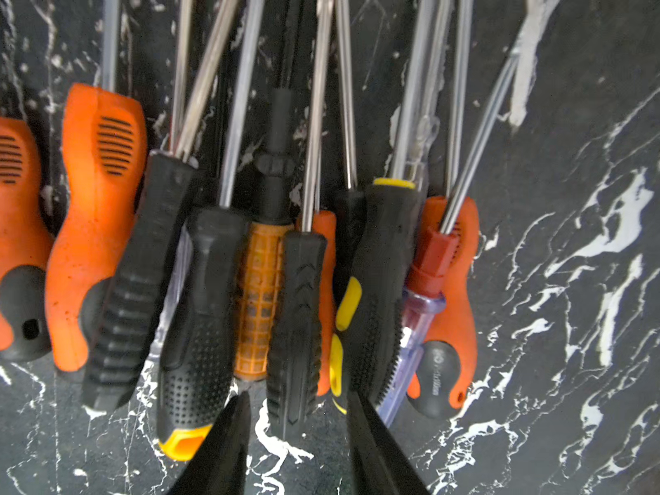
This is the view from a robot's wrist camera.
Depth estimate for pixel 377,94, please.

10.9 centimeters

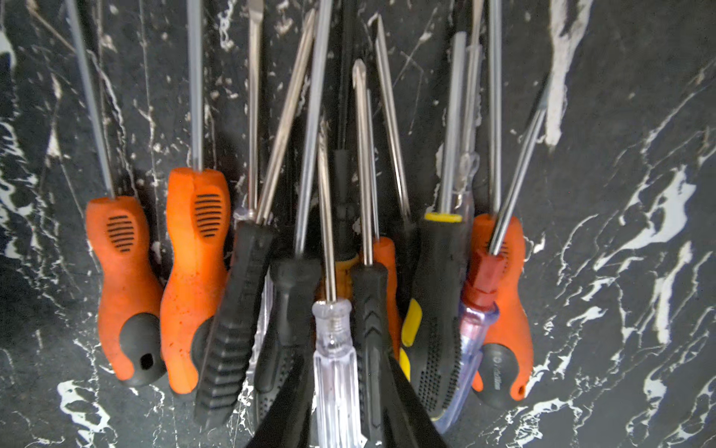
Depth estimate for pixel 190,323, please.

10.2 centimeters

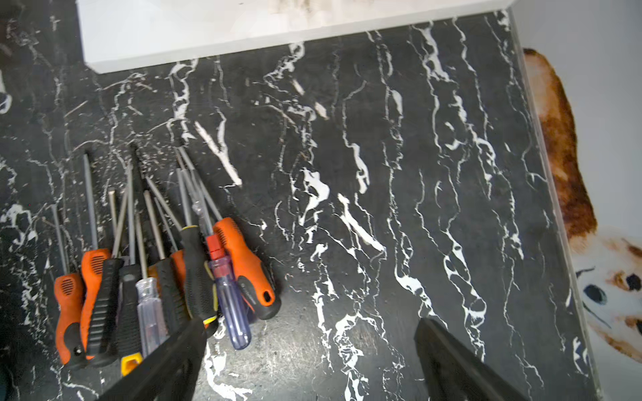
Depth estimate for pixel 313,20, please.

23.8 centimeters

